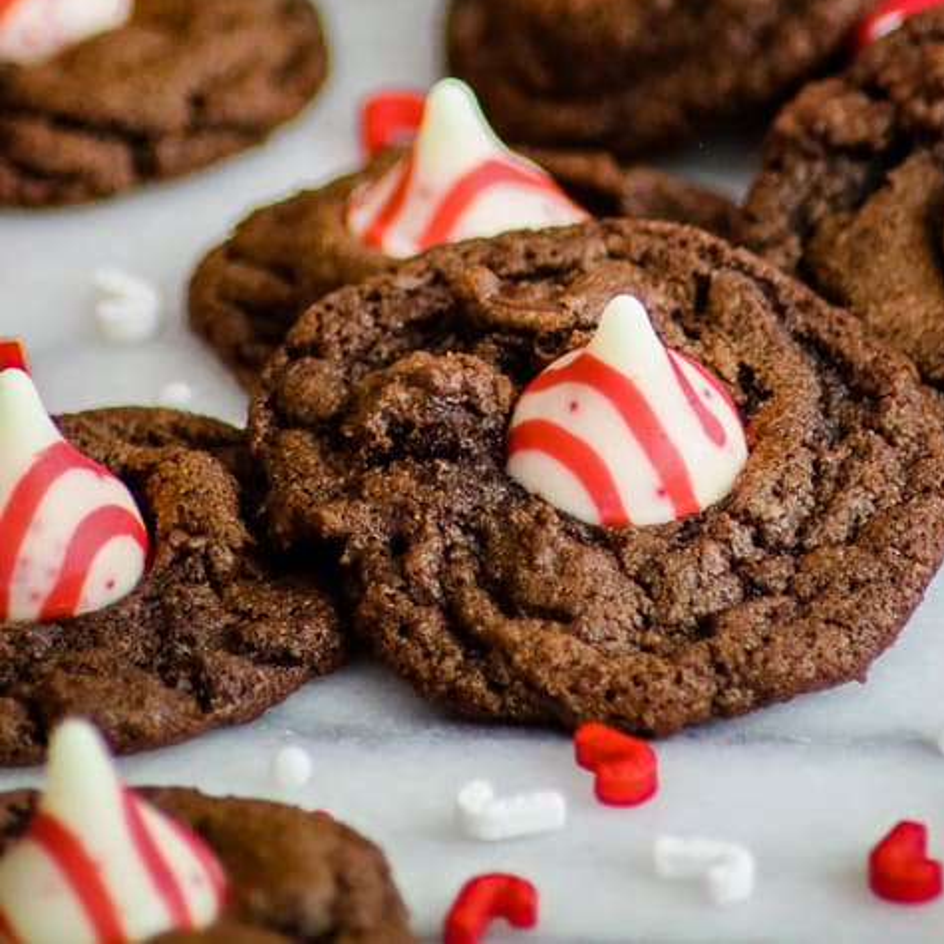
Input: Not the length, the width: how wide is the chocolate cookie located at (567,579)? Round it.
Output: around 6 centimeters
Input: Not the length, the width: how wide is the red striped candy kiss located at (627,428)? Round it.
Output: around 2 centimeters
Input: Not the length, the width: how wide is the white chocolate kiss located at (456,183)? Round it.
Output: around 2 centimeters
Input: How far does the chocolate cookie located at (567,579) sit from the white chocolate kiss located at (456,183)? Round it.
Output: around 5 centimeters
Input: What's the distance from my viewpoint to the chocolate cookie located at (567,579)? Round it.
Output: around 39 centimeters
